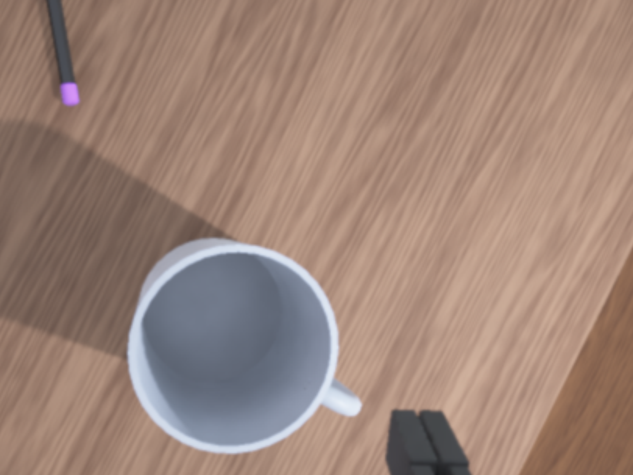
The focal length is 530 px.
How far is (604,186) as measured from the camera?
397 millimetres

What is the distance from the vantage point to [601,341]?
129.1 cm

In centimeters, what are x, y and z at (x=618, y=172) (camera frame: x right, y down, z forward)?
(20.8, -4.5, 40.0)

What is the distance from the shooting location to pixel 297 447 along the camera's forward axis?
13.26 inches

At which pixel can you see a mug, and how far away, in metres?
(234,346), 0.319 metres

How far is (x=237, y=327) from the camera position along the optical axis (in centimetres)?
31.9

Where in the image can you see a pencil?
[55, 8]

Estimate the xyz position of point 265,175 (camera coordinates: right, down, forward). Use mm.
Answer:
(-32, -38, 326)

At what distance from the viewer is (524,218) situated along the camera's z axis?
37.9 cm

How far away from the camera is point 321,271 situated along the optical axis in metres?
0.339

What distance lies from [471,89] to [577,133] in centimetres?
8.4

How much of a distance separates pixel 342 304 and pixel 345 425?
81mm

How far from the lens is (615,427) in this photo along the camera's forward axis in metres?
1.311

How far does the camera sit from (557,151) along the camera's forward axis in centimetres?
38.5
